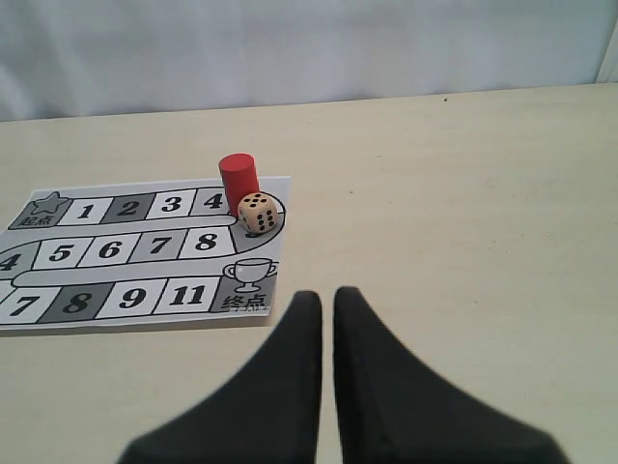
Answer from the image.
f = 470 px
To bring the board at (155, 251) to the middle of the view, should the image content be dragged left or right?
Right.

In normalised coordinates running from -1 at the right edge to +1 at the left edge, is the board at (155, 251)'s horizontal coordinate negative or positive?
Positive.

